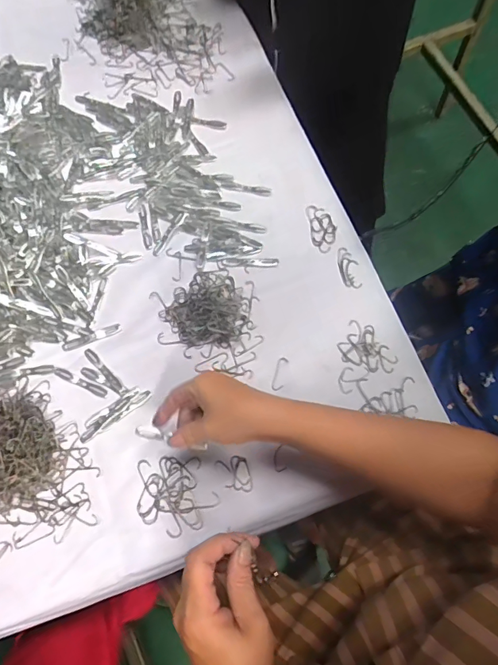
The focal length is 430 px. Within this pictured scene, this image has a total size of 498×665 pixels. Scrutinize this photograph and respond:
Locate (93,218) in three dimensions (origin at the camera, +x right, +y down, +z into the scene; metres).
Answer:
(-0.201, -0.145, 0.599)

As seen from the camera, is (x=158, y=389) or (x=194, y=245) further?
(x=194, y=245)

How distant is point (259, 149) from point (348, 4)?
0.61 metres

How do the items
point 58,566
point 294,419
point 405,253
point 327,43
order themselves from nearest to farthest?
point 294,419 → point 58,566 → point 327,43 → point 405,253

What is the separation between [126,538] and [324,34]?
3.783 ft

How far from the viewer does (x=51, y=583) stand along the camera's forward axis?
0.43 m

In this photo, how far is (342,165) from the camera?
1.22m

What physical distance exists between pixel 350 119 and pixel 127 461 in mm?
1022

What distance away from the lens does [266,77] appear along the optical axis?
67.7 cm

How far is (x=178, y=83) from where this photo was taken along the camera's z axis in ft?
2.25

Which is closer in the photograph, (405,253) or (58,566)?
(58,566)

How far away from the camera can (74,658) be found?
518mm

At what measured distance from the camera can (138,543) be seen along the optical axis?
436 millimetres

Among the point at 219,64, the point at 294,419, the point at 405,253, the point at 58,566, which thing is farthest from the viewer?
the point at 405,253

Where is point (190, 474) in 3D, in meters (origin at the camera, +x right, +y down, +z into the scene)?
(-0.063, 0.155, 0.460)

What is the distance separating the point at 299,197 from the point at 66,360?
0.36 m

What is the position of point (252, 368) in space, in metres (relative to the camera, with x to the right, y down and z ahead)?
(0.005, 0.043, 0.504)

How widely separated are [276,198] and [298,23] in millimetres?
765

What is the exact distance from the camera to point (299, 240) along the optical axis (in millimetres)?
564

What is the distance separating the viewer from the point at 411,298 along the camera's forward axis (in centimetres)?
82.4

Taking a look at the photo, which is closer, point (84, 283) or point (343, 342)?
point (343, 342)

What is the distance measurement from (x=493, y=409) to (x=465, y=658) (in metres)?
0.37

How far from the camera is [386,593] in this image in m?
0.39
